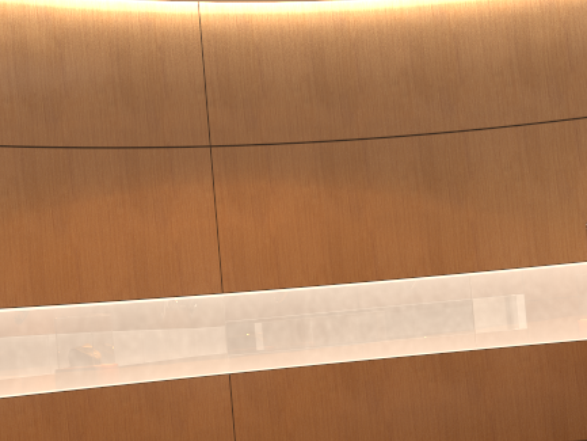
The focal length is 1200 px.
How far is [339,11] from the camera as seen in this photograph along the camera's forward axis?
6359 millimetres

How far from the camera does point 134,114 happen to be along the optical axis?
238 inches

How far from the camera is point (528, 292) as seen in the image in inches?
243

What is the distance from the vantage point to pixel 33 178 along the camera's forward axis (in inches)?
227

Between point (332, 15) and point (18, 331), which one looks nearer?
point (18, 331)

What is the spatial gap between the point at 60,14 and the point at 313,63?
1.29m

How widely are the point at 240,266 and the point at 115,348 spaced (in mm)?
747

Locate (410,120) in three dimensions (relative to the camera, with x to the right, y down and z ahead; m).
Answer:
(0.61, -0.53, 6.32)

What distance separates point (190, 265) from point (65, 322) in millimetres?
681

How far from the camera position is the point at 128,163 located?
599 cm

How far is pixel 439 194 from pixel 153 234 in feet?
4.89

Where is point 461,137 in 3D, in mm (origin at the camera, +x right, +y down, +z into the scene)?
(884, -435, 6290)

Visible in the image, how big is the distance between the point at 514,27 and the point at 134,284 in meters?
2.37

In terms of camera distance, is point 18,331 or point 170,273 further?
point 170,273

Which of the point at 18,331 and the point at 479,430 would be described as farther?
the point at 479,430

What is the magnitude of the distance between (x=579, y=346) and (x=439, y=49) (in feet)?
5.64

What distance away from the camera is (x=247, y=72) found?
20.5 ft

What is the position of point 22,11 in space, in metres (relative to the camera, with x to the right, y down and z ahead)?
(-1.27, -0.98, 5.84)

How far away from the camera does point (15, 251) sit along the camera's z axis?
566 cm

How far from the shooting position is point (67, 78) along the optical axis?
5.91 m

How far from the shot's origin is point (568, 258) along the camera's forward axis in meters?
6.14
